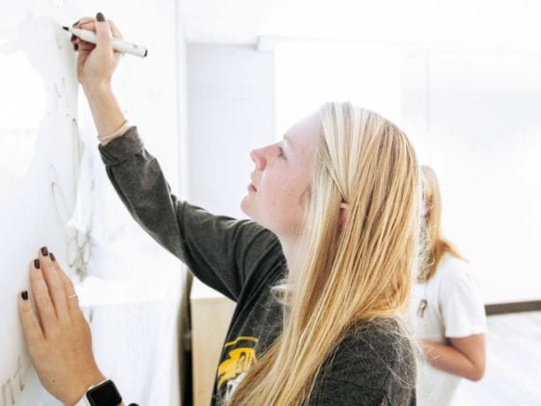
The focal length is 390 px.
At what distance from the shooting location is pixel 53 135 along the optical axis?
0.45 meters

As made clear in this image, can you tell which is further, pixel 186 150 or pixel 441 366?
pixel 186 150

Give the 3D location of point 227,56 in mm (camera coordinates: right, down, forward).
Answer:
(-397, -1367, 3679)

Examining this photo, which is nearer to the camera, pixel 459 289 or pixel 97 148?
pixel 97 148

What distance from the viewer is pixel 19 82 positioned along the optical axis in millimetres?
362

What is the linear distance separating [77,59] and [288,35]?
126 inches

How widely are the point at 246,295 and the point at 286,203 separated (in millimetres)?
299

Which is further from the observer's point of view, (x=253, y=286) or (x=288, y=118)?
(x=288, y=118)

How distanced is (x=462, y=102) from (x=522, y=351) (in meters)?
2.36

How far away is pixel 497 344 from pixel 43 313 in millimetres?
3824

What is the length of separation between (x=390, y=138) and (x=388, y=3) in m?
2.58

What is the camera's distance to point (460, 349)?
1175mm

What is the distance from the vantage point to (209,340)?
73.3 inches

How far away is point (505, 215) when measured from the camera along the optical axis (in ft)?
13.3

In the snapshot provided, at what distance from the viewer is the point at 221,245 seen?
0.98 metres

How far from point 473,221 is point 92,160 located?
4077mm

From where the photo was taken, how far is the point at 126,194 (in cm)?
82

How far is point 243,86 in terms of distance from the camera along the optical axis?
146 inches

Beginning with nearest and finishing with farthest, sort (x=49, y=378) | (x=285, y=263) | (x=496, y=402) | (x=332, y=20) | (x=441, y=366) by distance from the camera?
1. (x=49, y=378)
2. (x=285, y=263)
3. (x=441, y=366)
4. (x=496, y=402)
5. (x=332, y=20)

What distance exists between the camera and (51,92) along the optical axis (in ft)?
1.50

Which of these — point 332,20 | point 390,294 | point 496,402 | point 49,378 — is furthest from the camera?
point 332,20

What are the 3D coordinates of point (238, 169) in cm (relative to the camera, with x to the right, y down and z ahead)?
(-31, -32, 373)

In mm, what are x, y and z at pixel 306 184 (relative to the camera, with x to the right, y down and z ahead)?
(67, -34, 723)
